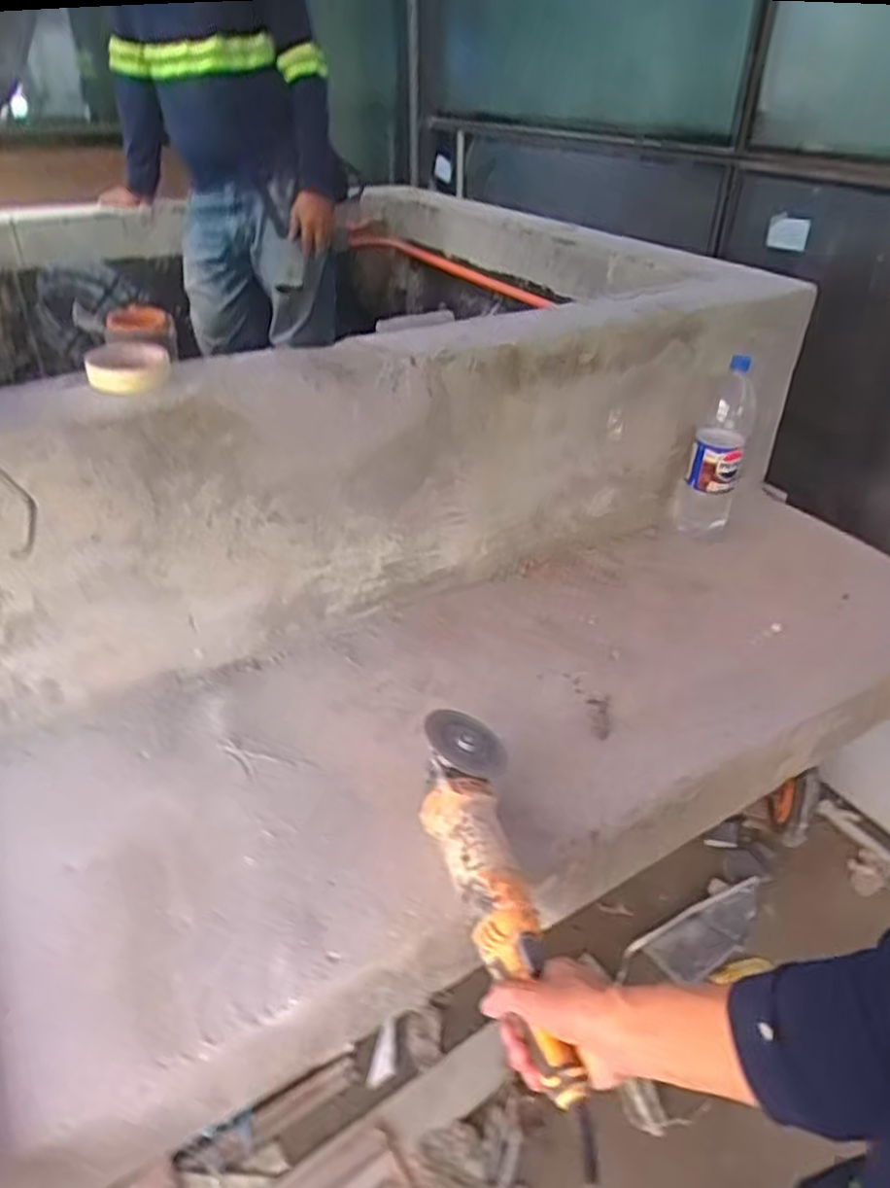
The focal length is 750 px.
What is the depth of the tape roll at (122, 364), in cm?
85.8
